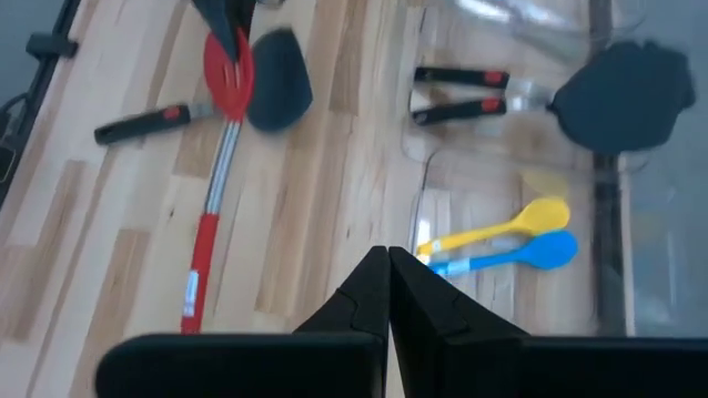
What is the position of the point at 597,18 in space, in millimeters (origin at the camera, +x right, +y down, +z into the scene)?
(351, -260, 515)

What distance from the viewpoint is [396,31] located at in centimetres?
50.8

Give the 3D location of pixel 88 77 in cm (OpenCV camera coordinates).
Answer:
(-35.0, -16.1, 47.0)

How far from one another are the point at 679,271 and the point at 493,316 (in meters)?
0.519

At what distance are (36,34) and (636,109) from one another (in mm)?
731

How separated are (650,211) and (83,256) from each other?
68.6cm

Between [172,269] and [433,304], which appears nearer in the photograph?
[433,304]

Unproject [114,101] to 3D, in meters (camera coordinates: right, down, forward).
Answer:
(-0.310, -0.126, 0.464)

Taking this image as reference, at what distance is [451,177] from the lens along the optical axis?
459 millimetres

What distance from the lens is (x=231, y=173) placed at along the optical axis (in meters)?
0.448

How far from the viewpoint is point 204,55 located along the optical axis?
1.510 feet

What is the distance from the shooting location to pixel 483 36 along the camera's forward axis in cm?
51.1

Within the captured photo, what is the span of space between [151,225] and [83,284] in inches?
3.80

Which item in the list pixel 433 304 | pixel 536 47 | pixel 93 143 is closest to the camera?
pixel 433 304

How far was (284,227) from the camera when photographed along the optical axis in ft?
1.428

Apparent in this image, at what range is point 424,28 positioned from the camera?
20.10 inches

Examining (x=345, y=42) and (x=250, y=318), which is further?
(x=345, y=42)

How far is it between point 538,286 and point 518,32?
1.158 ft

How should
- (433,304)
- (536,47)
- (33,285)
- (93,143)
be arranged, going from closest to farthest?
1. (433,304)
2. (33,285)
3. (93,143)
4. (536,47)

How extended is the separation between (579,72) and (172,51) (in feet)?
1.691

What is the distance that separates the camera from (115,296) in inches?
16.05

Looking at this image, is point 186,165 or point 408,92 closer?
point 186,165

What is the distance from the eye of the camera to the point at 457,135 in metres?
0.473
